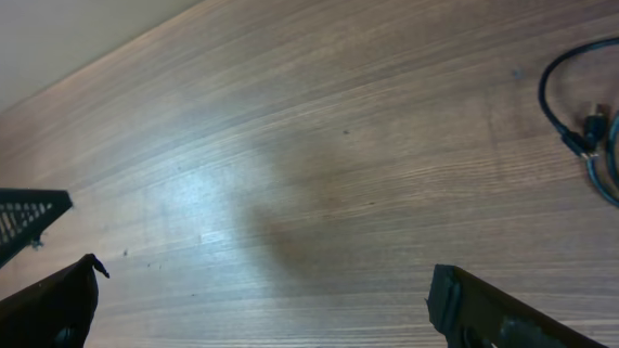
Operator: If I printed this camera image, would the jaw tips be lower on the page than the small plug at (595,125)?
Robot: Yes.
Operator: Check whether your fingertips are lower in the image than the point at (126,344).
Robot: No.
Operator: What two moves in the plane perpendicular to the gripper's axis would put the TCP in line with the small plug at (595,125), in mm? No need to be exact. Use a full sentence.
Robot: It's 291 millimeters right and 36 millimeters down in the gripper's frame.
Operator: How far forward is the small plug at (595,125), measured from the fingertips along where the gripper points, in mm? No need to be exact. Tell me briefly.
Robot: Around 224 millimeters forward.
